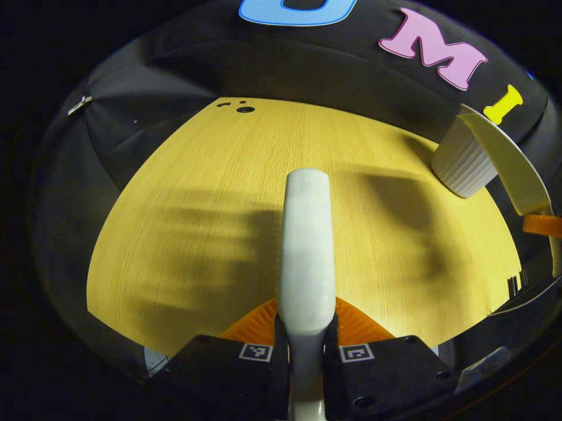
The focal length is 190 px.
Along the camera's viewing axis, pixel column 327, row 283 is 4 inches out.
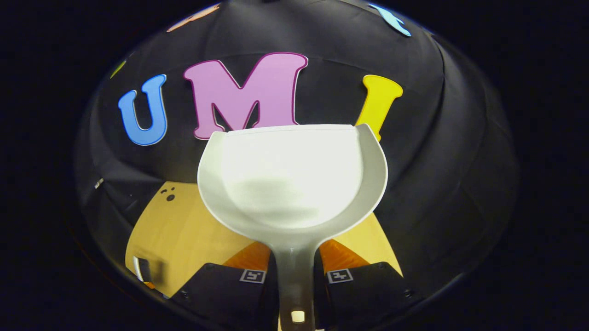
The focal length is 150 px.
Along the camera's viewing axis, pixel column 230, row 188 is 7 inches out.
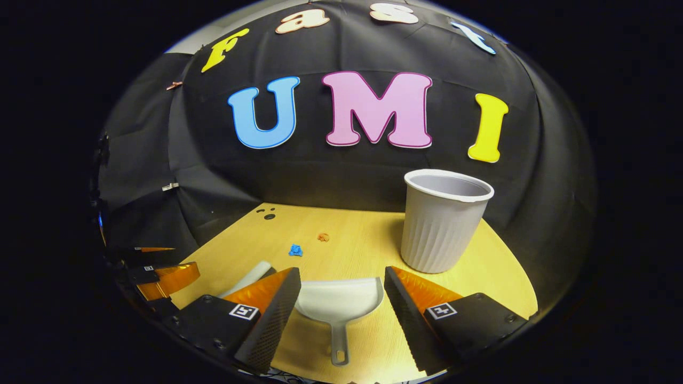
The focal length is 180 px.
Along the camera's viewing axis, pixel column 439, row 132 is 17 inches out.
